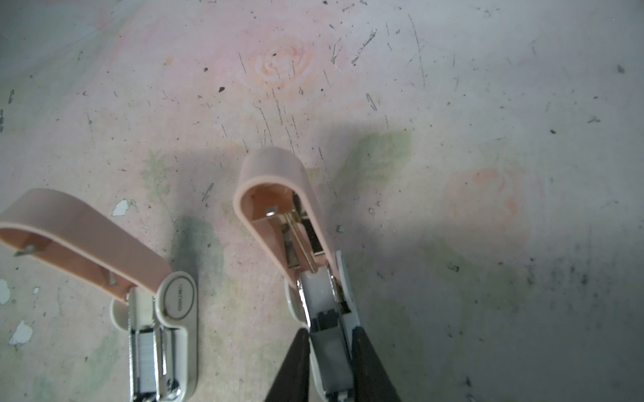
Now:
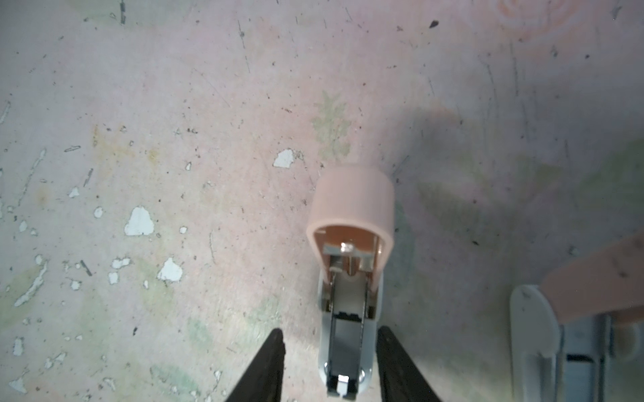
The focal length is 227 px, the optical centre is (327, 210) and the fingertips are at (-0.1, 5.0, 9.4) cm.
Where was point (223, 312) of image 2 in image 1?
[67, 362]
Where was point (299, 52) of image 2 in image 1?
[131, 126]
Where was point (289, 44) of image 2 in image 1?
[124, 122]
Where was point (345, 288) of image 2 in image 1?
[143, 303]
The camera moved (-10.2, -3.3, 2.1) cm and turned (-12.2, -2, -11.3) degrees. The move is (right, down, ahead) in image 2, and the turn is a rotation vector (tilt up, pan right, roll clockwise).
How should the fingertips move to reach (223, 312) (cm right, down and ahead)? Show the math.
In image 1: (67, 362)
Lens distortion: small
Without the rotation = (67, 362) rotated by (12.2, 2, 11.3) degrees = (88, 252)
Disparity in x = 88 - 223 = -135 px
Pixels from centre = 88 - 327 = -239 px
Depth = (focal length * move right - pixels from centre * move ahead) / disparity = (227 * (-10.2) - (-239) * 2.1) / (-135) = (-2315.4 - (-501.9)) / (-135) = -1813.5 / (-135) = 13.4 cm
Right of the camera ~ -6.2 cm
Down from the camera ~ 5.7 cm
Offset = (right, down, depth) - fingertips = (-6.2, 5.7, 13.4) - (-0.1, 5.0, 9.4) = (-6.1, 0.7, 4.0) cm
Between the fingers? no
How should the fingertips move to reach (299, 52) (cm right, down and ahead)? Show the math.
In image 1: (131, 126)
Lens distortion: small
Without the rotation = (131, 126) rotated by (12.2, 2, 11.3) degrees = (147, 27)
Disparity in x = 147 - 299 = -152 px
Pixels from centre = 147 - 327 = -180 px
Depth = (focal length * move right - pixels from centre * move ahead) / disparity = (227 * (-10.2) - (-180) * 2.1) / (-152) = (-2315.4 - (-378)) / (-152) = -1937.4 / (-152) = 12.7 cm
Right of the camera ~ -1.6 cm
Down from the camera ~ -8.3 cm
Offset = (right, down, depth) - fingertips = (-1.6, -8.3, 12.7) - (-0.1, 5.0, 9.4) = (-1.5, -13.3, 3.3) cm
Between the fingers? no
